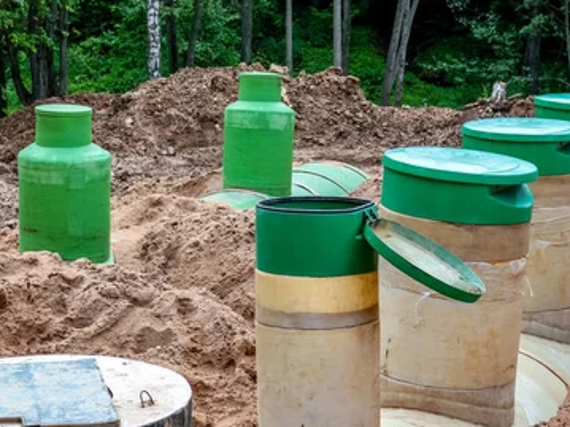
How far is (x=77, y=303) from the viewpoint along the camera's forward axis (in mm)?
9027

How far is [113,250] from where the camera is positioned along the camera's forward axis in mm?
12308

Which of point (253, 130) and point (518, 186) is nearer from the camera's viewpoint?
point (518, 186)

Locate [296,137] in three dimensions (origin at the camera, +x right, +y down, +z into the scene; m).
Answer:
(0.20, -1.39, 21.13)

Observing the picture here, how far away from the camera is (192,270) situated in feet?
37.2

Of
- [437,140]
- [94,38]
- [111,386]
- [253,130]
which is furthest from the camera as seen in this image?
[94,38]

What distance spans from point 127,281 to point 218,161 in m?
10.6

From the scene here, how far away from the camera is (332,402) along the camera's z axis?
5.98 meters

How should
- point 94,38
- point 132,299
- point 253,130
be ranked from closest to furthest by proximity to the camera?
point 132,299
point 253,130
point 94,38

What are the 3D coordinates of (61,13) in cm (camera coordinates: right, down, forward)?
(-564, -504, 2937)

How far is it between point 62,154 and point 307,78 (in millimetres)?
12693

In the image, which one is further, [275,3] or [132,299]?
[275,3]

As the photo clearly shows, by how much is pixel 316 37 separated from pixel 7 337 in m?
31.1

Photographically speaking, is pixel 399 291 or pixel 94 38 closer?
pixel 399 291

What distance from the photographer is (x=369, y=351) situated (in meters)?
6.05

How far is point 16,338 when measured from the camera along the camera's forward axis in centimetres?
860

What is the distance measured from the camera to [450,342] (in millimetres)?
6636

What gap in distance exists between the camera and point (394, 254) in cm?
572

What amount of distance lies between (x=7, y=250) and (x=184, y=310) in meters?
3.71

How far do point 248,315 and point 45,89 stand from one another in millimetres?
20144

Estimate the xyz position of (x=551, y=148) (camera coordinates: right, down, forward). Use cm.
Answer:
(195, -48, 843)

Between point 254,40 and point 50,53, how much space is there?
10.9 metres

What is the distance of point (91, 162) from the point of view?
10718 millimetres
